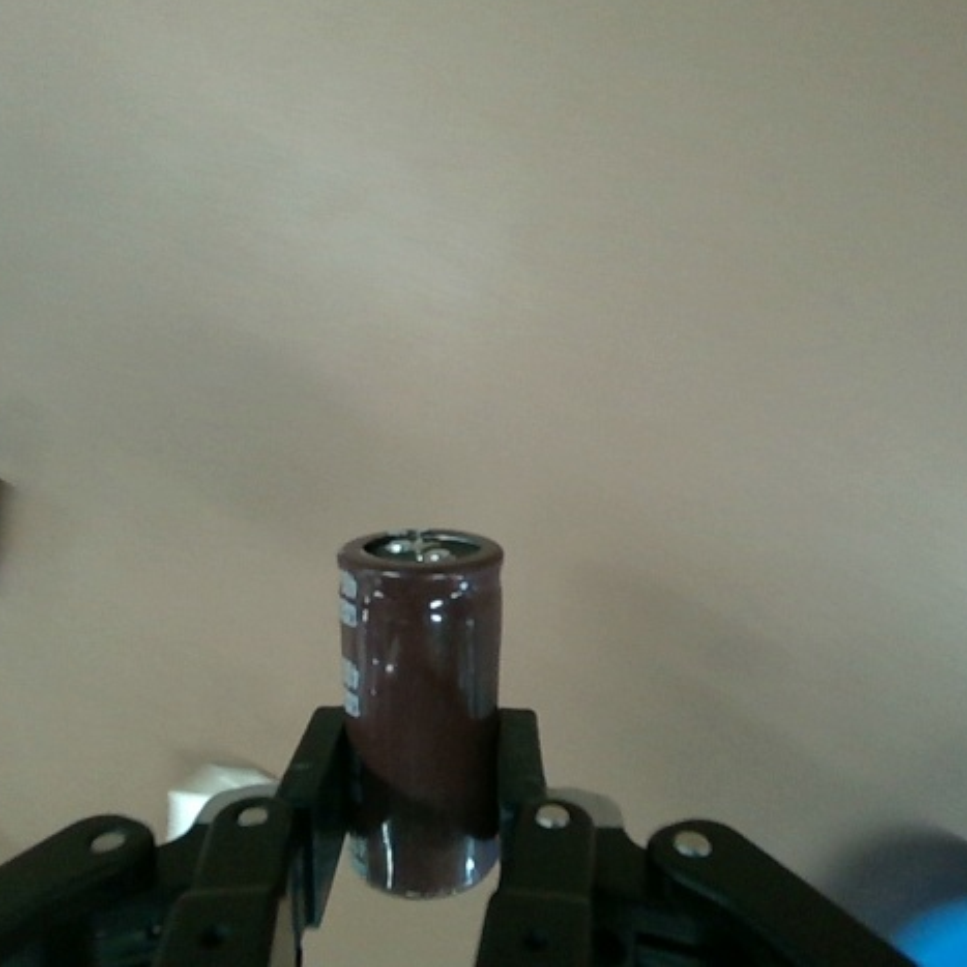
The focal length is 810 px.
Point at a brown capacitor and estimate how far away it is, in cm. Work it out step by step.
Pixel: (421, 595)
Edge pixels: (420, 531), (420, 895)
Size in pixels = 895 - 531 = 364 px
Actual size: about 6.5 cm
Distance from the camera = focal length * actual size / size in pixels = 810 * 6.5 / 364 = 14.5 cm
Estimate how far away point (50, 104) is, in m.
0.31
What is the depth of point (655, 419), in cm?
28.4
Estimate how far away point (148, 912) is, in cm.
10.6
